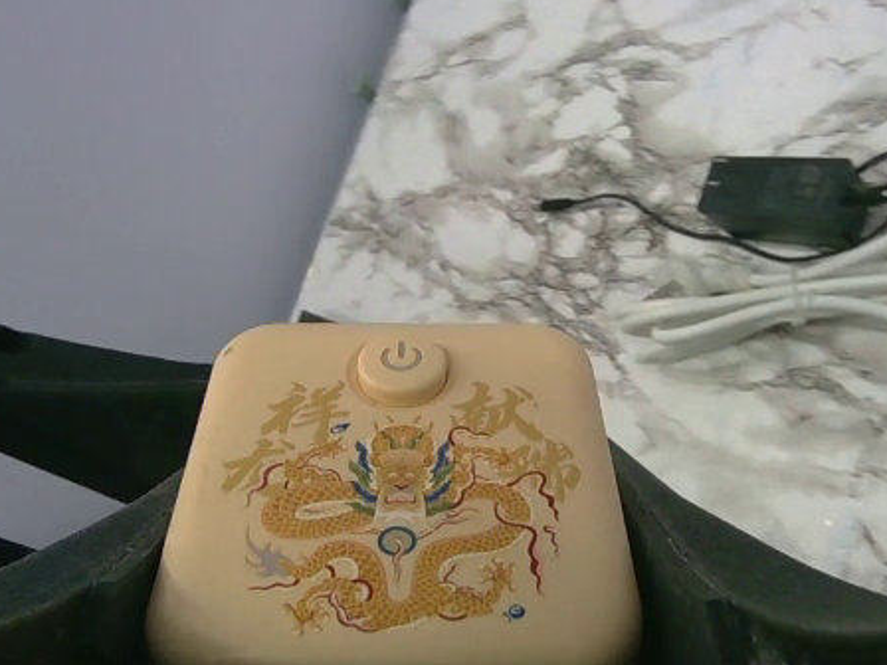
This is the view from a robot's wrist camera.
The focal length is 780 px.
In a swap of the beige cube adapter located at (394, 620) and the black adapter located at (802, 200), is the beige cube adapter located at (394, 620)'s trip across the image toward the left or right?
right
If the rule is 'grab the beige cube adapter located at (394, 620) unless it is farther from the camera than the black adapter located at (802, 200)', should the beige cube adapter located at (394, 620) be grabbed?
yes
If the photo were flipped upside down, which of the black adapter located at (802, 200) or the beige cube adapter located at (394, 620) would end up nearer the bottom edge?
the black adapter
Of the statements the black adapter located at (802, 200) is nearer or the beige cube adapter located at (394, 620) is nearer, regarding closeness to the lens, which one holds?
the beige cube adapter is nearer
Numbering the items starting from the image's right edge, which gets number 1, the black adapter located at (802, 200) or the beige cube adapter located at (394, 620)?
the black adapter
